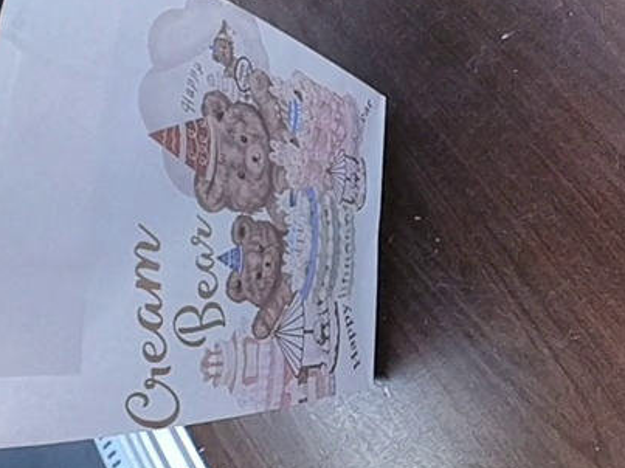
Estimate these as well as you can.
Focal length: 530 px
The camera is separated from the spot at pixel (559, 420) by 29.7 centimeters.
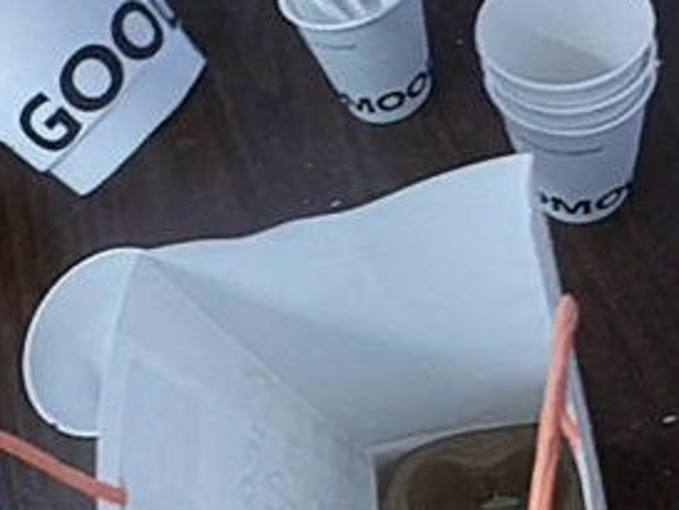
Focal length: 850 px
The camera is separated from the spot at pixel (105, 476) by 20.8 centimeters.
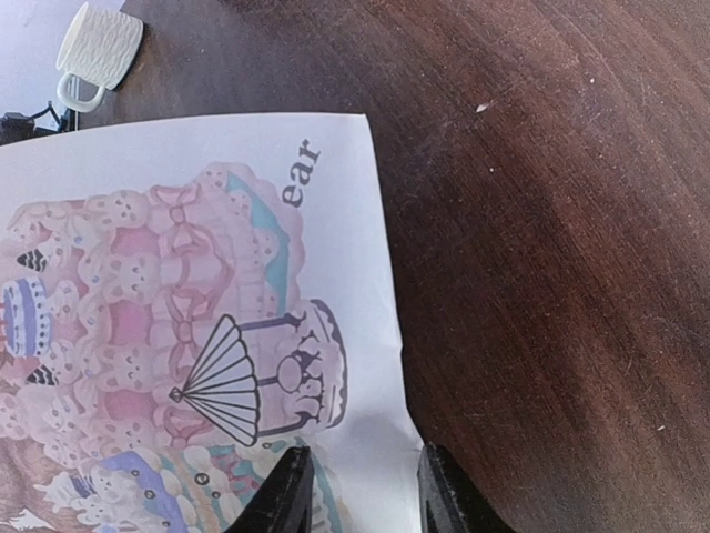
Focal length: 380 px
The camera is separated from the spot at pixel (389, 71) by 18.0 centimeters.
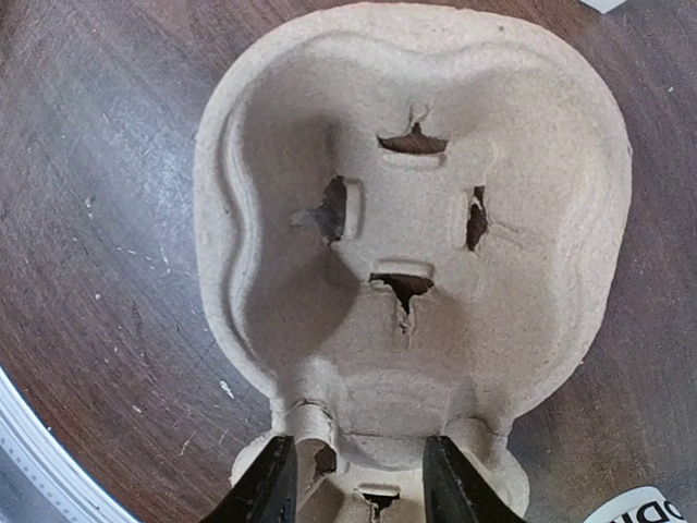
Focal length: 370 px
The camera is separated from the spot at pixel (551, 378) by 8.5 centimeters.
